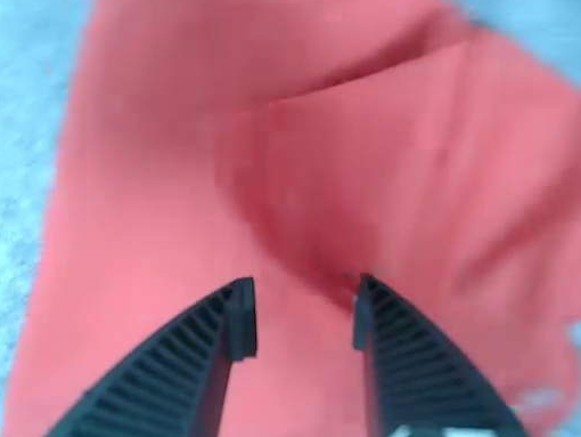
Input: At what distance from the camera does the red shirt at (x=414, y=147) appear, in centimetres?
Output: 17.3
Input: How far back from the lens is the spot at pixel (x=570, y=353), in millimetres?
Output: 176
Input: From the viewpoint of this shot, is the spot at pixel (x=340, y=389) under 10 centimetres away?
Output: Nope
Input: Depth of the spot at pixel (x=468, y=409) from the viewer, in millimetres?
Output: 86
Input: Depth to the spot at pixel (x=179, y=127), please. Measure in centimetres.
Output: 18.7
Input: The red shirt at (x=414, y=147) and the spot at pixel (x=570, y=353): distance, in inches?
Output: 3.4
